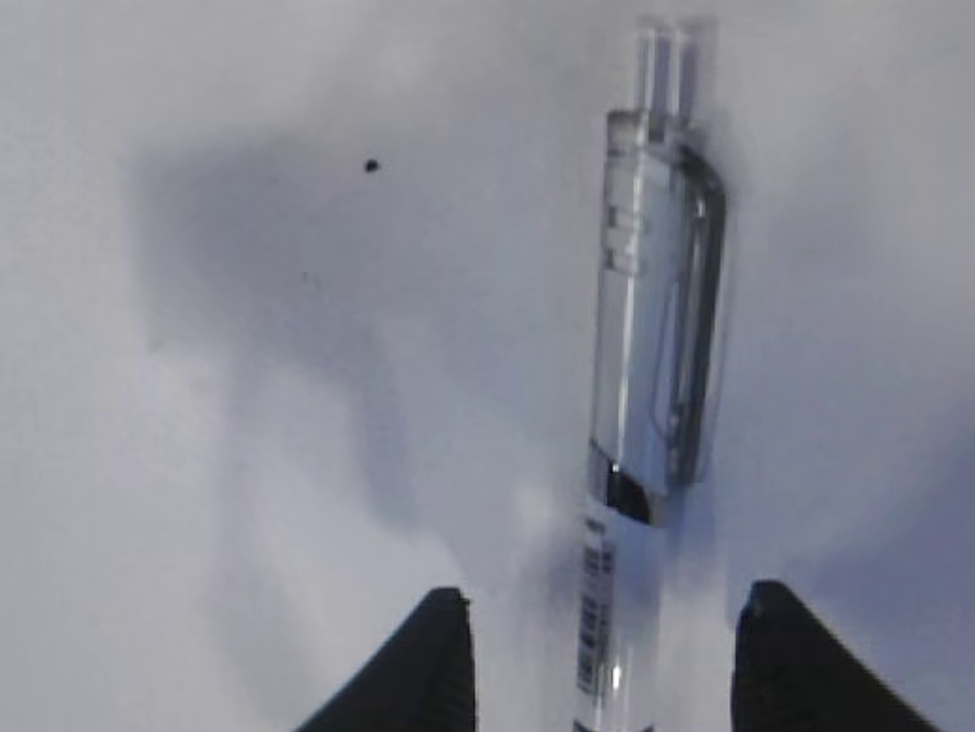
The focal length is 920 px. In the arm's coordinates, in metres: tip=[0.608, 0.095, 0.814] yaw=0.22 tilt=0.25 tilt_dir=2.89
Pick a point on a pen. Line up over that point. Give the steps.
Pen: at (664, 197)
Going straight down, the gripper lands at: (602, 599)
Offset right in the picture ≈ 0.005 m
Offset up in the picture ≈ 0.052 m
Picture right, in the arm's axes = (cos(yaw), sin(yaw)) = (cos(0.22), sin(0.22)) = (0.976, 0.218)
Picture up, in the arm's axes = (-sin(yaw), cos(yaw)) = (-0.218, 0.976)
Move = offset right × picture right + offset up × picture up = 0.005 × (0.976, 0.218) + 0.052 × (-0.218, 0.976) = (-0.006, 0.052) m
New position = tip + move = (0.608, 0.095) + (-0.006, 0.052) = (0.602, 0.147) m
Distance to move = √((-0.006)² + 0.052²) = 0.052 m
Already lined up (within 0.02 m)? 0.052 ≥ 0.02, so no
